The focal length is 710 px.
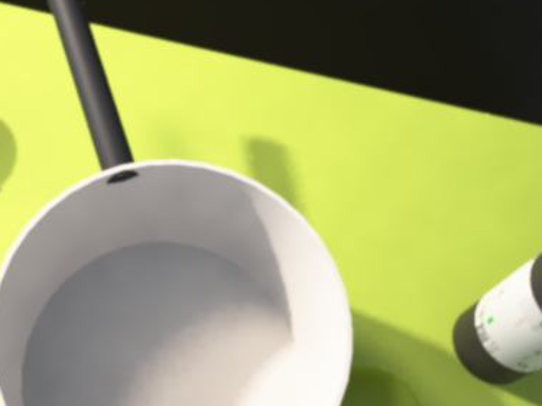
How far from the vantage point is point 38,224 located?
40.2 cm

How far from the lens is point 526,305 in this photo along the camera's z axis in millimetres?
445

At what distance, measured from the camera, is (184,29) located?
1065 mm

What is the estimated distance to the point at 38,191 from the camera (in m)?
0.530

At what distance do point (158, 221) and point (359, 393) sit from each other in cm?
17.7

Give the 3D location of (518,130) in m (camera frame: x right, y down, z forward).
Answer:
(0.221, -0.066, 0.647)

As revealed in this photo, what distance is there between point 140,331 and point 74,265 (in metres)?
0.066

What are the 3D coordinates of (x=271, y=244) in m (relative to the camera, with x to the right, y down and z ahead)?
(0.000, 0.028, 0.477)

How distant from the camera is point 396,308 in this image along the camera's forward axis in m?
0.544

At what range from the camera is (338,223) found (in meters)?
0.568

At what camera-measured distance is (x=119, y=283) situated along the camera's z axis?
0.506 meters

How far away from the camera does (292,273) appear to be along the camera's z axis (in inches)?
18.71

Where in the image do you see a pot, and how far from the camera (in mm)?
[162,320], 500 mm
